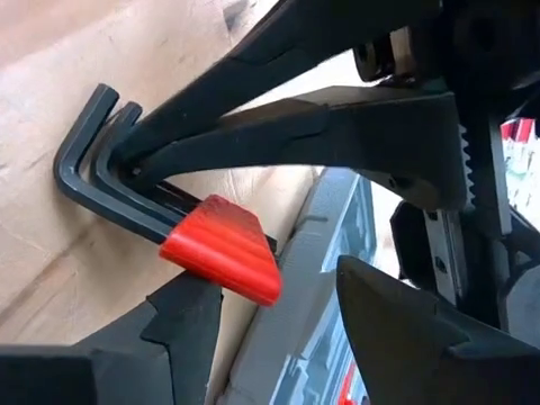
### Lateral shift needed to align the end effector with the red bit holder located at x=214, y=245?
Maybe 0.7 in to the left.

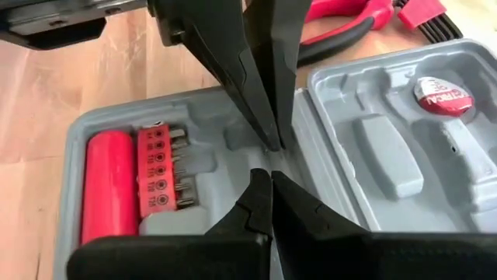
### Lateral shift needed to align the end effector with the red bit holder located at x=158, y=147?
Maybe 2.3 in to the left.

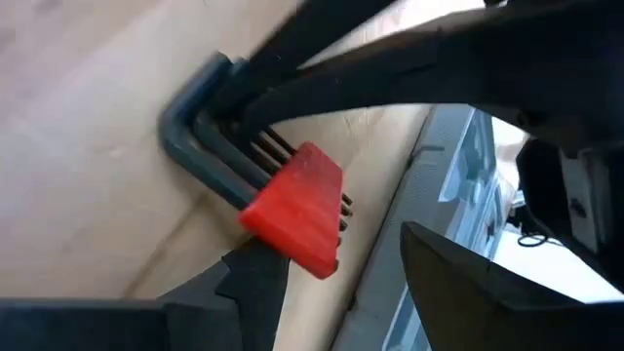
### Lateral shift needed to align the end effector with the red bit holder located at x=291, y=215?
Maybe 0.7 in to the left.

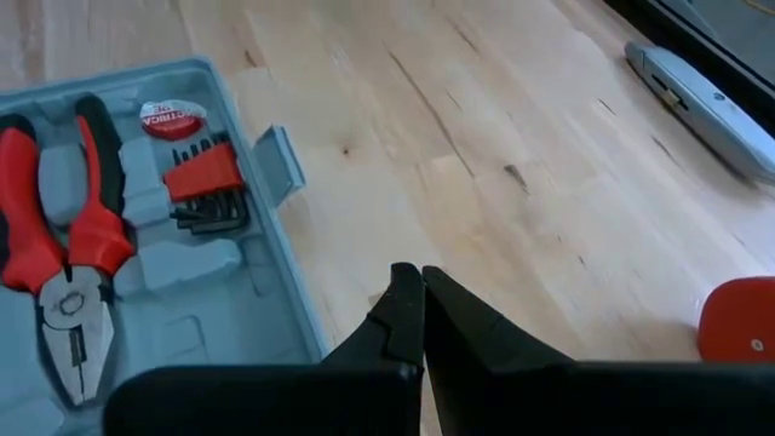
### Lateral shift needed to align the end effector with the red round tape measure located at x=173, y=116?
Maybe 5.2 in to the left.

